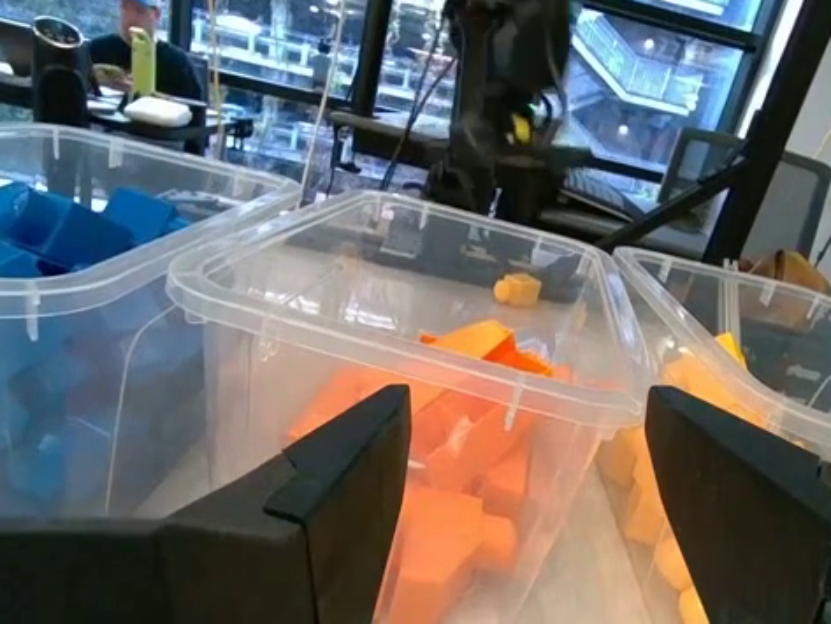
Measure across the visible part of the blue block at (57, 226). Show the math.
Actual size: about 3.2 cm
Edges: (44, 259), (69, 201)
Size in the image = sqrt((69 - 44)^2 + (259 - 201)^2) = 63 px
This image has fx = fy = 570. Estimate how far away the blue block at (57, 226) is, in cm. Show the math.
Depth = focal length * actual size / size in the image = 570 * 3.2 / 63 = 29.0 cm
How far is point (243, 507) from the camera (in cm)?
6.2
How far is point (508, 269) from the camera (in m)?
0.431
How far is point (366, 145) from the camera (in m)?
1.135
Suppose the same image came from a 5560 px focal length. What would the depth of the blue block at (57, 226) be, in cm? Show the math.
Depth = focal length * actual size / size in the image = 5560 * 3.2 / 63 = 282.4 cm
